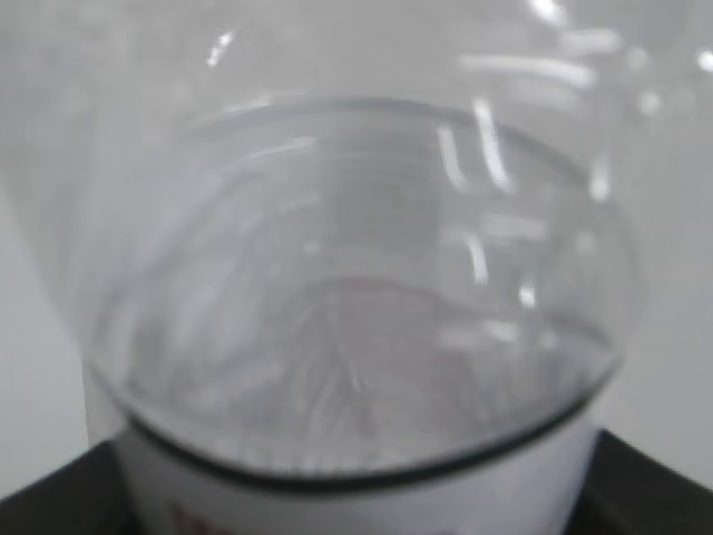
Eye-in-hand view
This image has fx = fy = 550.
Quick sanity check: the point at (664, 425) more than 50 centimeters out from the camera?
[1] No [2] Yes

1

